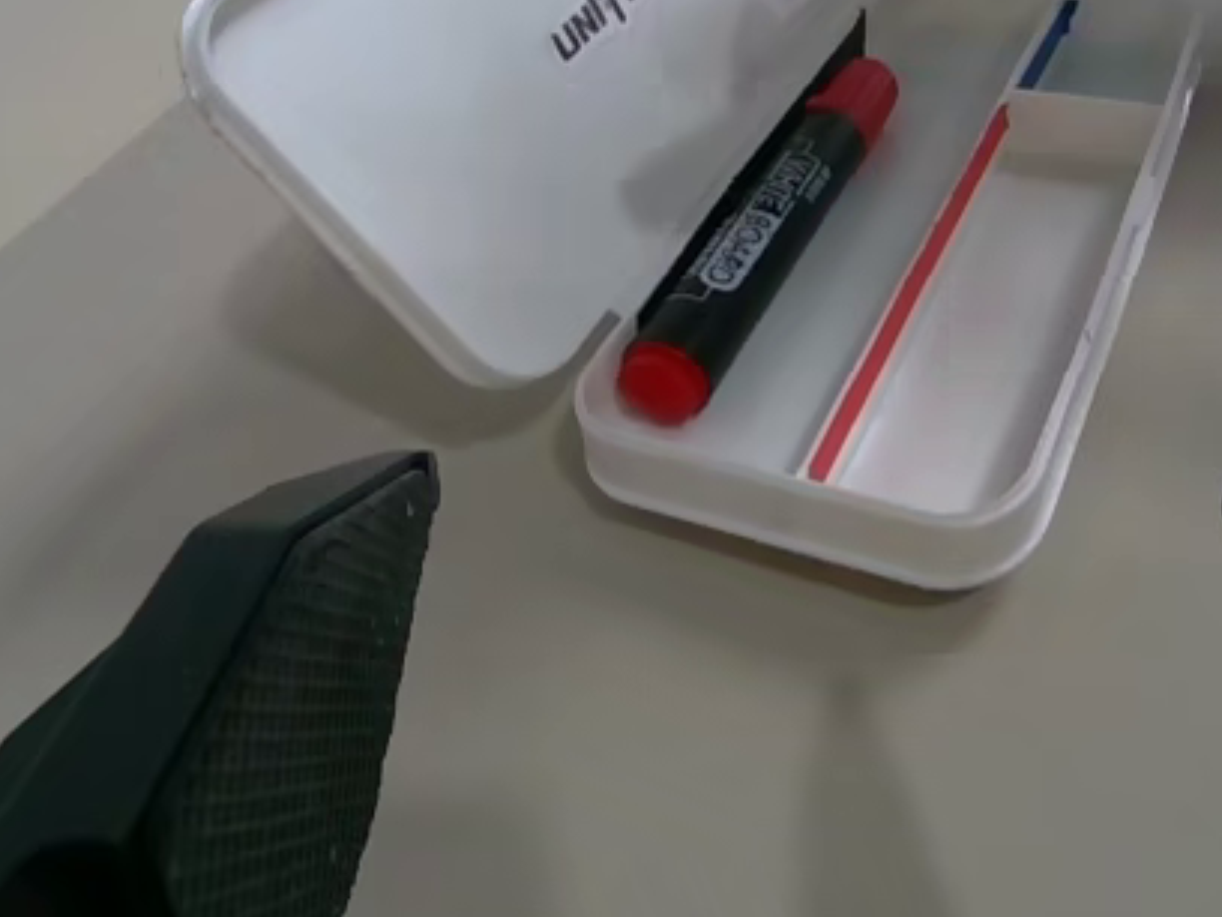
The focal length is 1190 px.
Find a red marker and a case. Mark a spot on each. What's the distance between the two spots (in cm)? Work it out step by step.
Red marker: pixel (693, 331), depth ≈ 22.7 cm
Case: pixel (501, 73), depth ≈ 22.3 cm
Gap in the image plane ≈ 6.0 cm
Depth gap = 22.7 - 22.3 = 0.4 cm
Distance = √(gap in the image plane² + depth gap²) = √(6.0² + 0.4²) = 6.0 cm
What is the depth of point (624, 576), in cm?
21.9
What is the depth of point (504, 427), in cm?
25.2
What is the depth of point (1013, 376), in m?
0.243
